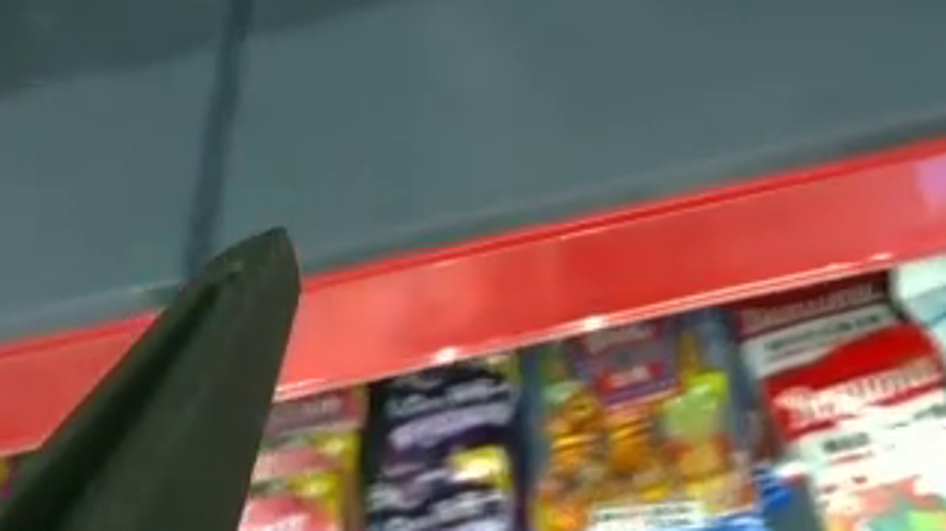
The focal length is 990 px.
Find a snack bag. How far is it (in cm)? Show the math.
Position in the image: (440, 493)
Endpoints: (365, 525), (517, 519)
Apparent size = √((517 − 365)² + (525 − 519)²) = 152 px
Physical size ≈ 11.4 cm
Distance from the camera = focal length × physical size ÷ apparent size = 990 × 11.4 ÷ 152 = 74.2 cm
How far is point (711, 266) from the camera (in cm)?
32.5
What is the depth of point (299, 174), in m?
0.358
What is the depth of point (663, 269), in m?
0.324
